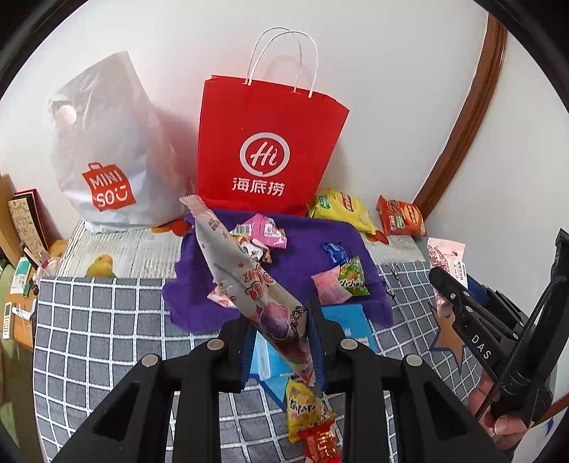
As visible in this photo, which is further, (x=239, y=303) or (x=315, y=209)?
(x=315, y=209)

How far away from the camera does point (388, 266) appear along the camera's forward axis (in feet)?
1.49

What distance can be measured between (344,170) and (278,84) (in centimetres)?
28.7

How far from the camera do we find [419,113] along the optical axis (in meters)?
0.41

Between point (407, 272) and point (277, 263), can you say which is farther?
point (407, 272)

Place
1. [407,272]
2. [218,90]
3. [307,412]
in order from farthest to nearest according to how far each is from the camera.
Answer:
[407,272]
[218,90]
[307,412]

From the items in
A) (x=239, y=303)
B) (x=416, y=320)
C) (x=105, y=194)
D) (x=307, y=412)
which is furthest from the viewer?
(x=416, y=320)

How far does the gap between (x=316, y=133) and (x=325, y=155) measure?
4.5 cm

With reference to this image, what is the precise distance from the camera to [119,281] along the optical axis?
268 millimetres

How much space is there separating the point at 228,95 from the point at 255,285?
28.8 centimetres

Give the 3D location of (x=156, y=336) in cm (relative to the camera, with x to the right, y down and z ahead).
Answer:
(-17.1, 12.2, 24.8)

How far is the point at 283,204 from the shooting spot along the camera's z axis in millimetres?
421

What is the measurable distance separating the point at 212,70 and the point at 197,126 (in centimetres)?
12.2

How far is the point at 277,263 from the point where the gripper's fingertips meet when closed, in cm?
25.7

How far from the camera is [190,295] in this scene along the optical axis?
0.27 metres

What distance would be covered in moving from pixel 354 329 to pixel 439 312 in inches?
5.28

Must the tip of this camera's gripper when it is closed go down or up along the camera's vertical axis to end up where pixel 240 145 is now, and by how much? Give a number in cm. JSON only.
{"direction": "up", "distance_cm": 19.9}

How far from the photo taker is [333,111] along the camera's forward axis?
28.6cm

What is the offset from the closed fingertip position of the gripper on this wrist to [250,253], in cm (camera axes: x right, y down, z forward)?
(-4.3, -2.7, 17.8)

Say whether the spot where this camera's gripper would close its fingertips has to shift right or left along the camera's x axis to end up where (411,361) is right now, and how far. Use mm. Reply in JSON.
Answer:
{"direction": "right", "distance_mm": 46}

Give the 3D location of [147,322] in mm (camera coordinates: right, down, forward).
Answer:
(-188, 104, 253)

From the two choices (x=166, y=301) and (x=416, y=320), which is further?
(x=416, y=320)

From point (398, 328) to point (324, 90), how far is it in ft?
1.64

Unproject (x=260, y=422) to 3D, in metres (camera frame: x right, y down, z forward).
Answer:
(-0.026, 0.219, 0.210)

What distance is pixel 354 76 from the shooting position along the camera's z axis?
0.34 m

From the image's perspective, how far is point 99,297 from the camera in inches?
9.51

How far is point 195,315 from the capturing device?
0.26 metres
